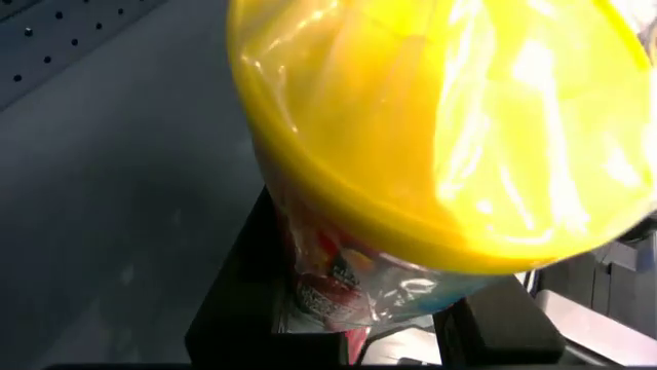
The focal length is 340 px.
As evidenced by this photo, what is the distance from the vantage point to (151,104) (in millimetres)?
274

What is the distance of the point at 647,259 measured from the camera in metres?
0.452

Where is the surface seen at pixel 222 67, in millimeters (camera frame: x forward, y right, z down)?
(304, -93, -112)

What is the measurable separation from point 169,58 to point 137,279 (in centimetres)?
19.6

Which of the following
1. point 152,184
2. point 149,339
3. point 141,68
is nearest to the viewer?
point 149,339

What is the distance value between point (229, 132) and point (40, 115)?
139 millimetres

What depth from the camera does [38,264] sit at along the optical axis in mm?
211

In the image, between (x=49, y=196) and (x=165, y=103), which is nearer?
(x=49, y=196)

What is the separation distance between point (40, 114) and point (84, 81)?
42mm

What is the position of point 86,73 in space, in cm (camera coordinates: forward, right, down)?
(27.8, -19.8, -9.8)

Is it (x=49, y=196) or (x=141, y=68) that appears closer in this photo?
(x=49, y=196)

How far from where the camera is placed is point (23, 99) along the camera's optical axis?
258mm

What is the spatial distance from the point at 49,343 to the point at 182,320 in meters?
0.071

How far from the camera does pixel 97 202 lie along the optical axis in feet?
0.763

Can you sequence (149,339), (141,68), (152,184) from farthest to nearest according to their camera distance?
(141,68) > (152,184) > (149,339)

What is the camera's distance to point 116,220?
0.230 m

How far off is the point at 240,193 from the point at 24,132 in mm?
164

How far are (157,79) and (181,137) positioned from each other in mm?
66

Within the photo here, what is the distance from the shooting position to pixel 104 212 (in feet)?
0.757

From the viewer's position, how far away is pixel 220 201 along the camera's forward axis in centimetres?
24.6

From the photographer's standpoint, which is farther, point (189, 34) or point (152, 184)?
point (189, 34)

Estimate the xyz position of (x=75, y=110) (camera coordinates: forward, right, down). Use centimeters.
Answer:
(26.0, -19.4, -6.3)

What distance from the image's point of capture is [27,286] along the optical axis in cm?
20.5
